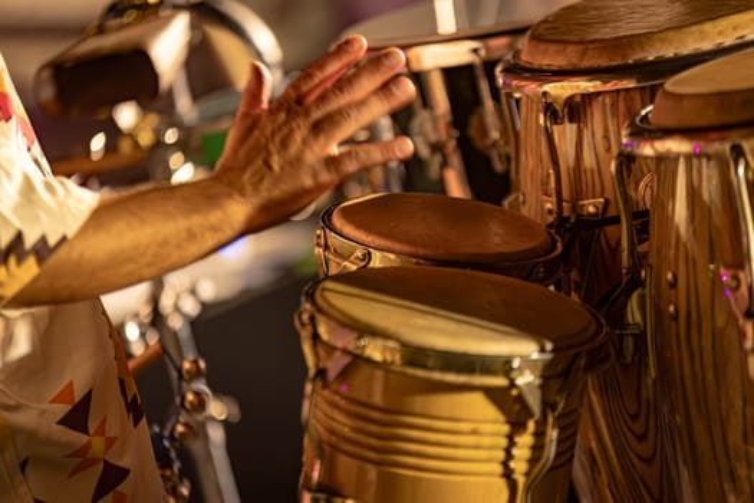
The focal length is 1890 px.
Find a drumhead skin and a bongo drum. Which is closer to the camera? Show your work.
Drumhead skin: pixel (450, 315), depth ≈ 135.6 cm
Bongo drum: pixel (435, 236), depth ≈ 153.8 cm
Depths: 135.6 < 153.8
Answer: drumhead skin
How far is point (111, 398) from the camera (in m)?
1.541
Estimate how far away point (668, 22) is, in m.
1.535
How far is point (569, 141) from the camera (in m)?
1.559
